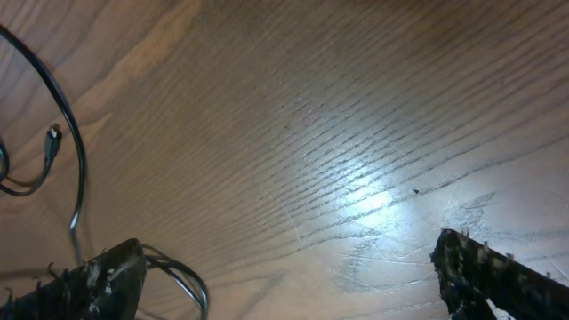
Along the gripper's pointing direction, the plug lies ahead of the fingertips by 14.9 cm.
To line up with the plug, the gripper must shift left.
